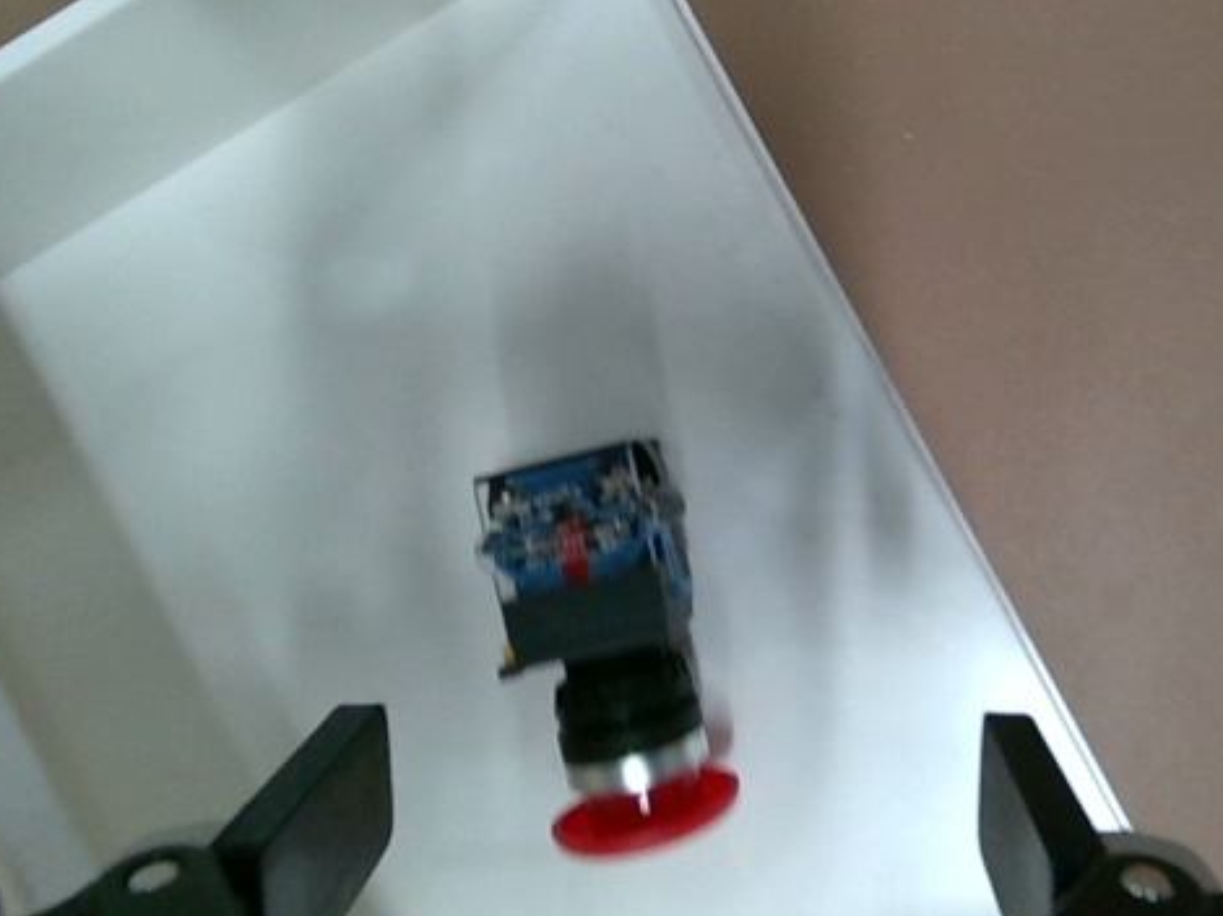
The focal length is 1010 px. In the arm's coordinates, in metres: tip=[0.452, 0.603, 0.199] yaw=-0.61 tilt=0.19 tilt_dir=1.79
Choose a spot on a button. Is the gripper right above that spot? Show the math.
Button: pixel (594, 615)
Spot straight below the gripper: (745, 648)
Gap right in the image ≈ -0.024 m
Gap up in the image ≈ 0.014 m
Image right, in the arm's axes = (cos(yaw), sin(yaw)) = (cos(-0.61), sin(-0.61)) = (0.820, -0.573)
Image up, in the arm's axes = (-sin(yaw), cos(yaw)) = (0.573, 0.820)
Move = gap right × image right + gap up × image up = -0.024 × (0.820, -0.573) + 0.014 × (0.573, 0.820) = (-0.012, 0.025) m
Goal = tip + move = (0.452, 0.603) + (-0.012, 0.025) = (0.440, 0.628) m
Distance to move = √((-0.012)² + 0.025²) = 0.028 m
Lined up (within 0.02 m)? 0.028 ≥ 0.02, so no
